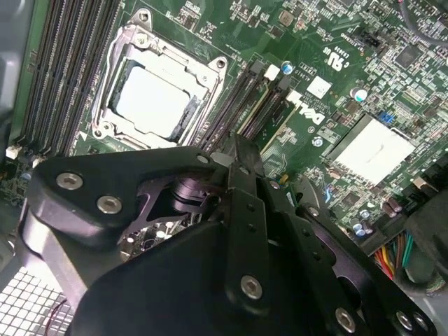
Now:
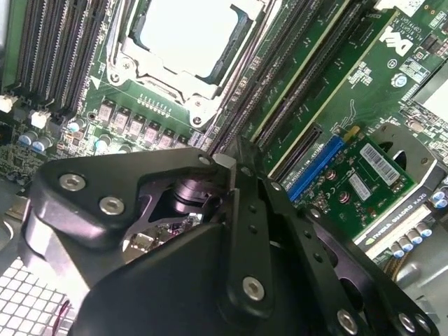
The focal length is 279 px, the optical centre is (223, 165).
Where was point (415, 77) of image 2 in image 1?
[329, 139]
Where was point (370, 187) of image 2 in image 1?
hidden
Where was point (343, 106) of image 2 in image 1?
[277, 158]
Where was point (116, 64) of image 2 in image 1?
[99, 124]
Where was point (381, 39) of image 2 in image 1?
[301, 113]
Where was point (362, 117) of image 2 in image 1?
[293, 166]
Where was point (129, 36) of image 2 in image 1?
[108, 106]
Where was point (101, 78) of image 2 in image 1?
[87, 133]
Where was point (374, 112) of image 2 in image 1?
[301, 163]
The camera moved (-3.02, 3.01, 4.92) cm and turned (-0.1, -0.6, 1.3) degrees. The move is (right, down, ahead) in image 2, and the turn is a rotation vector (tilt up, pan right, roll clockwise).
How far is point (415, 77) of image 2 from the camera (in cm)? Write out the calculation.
In image 1: (329, 139)
Lens distortion: small
Without the rotation = (329, 139) rotated by (0.1, 0.6, -1.3) degrees = (332, 136)
Parallax in x = 332 − 415 = -83 px
Pixels from centre = 332 − 223 = 109 px
Depth = (focal length × move right − pixels from centre × move ahead) / parallax = (279 × (-3.02) − 109 × 4.92) / (-83) = (-842.58 − 536.28) / (-83) = -1378.86 / (-83) = 16.6 cm
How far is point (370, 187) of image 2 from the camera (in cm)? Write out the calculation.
In image 1: hidden, so can't triangulate
Estimated depth ≈ 13.9 cm
